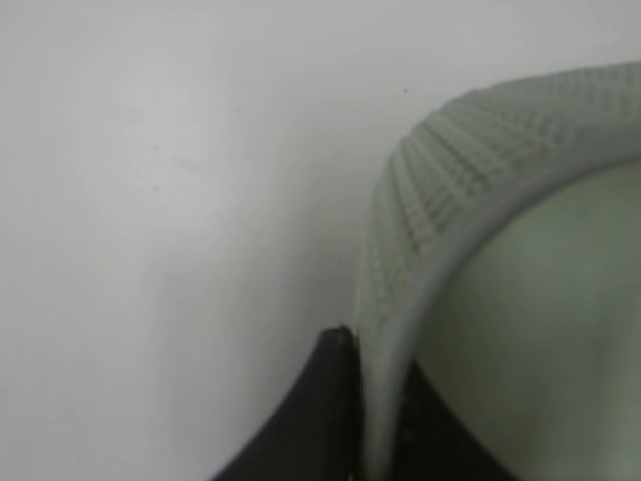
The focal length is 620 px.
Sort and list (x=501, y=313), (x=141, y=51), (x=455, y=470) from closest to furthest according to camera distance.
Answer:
(x=455, y=470) < (x=501, y=313) < (x=141, y=51)

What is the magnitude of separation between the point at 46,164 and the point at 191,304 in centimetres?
7.2

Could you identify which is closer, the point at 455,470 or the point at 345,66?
the point at 455,470

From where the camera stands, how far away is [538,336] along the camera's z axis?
17.4 centimetres

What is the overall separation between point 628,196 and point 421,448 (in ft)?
0.384

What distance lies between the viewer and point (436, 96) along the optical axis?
0.242 m

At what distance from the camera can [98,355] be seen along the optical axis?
0.239m

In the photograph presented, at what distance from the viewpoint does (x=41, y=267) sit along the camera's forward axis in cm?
23.3

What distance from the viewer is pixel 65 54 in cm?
22.5

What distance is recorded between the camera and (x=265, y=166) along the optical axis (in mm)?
238

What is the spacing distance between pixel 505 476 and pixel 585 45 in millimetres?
220

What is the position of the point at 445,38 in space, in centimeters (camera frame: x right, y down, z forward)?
(4.9, -7.9, 23.9)

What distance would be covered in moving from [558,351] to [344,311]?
0.303ft

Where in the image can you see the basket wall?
[550,180]

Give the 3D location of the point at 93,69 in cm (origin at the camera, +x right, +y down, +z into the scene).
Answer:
(-8.1, -6.2, 22.7)

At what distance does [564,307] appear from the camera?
17.2 cm

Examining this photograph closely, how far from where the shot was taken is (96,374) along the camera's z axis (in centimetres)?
24.0

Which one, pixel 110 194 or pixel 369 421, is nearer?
pixel 369 421
